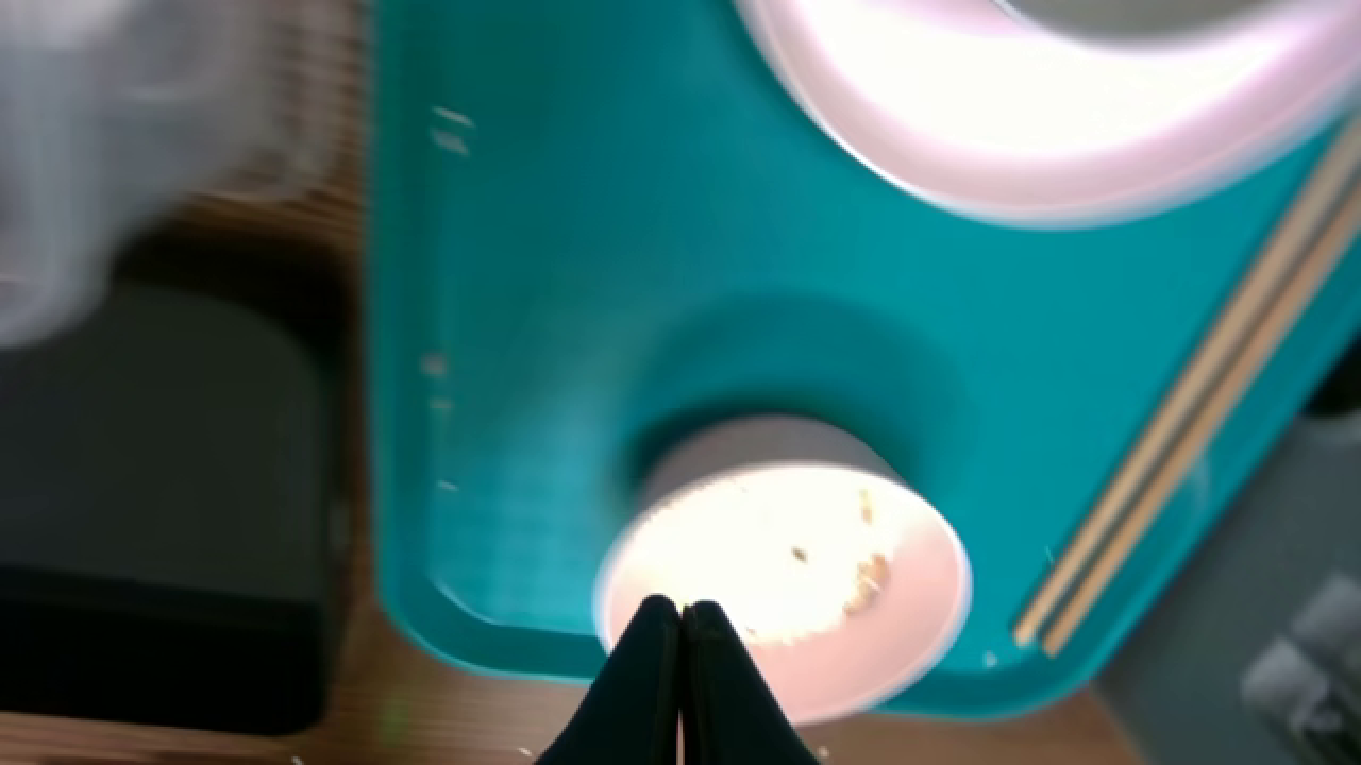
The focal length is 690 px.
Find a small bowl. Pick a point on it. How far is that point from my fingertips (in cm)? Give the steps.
Where the fingertips would meet: pixel (676, 628), depth ≈ 9.5 cm
Small bowl: pixel (877, 647), depth ≈ 25.6 cm
Forward = object depth - fingertip depth = 25.6 - 9.5 = 16.1 cm
Right of the fingertips ≈ 7.3 cm
Down from the fingertips ≈ 6.4 cm
Straight-line distance = √(forward² + right² + down²) = √(16.1² + 7.3² + 6.4²) = 18.8 cm
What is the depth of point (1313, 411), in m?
0.233
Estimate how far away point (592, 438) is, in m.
0.245
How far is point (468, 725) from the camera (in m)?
0.329
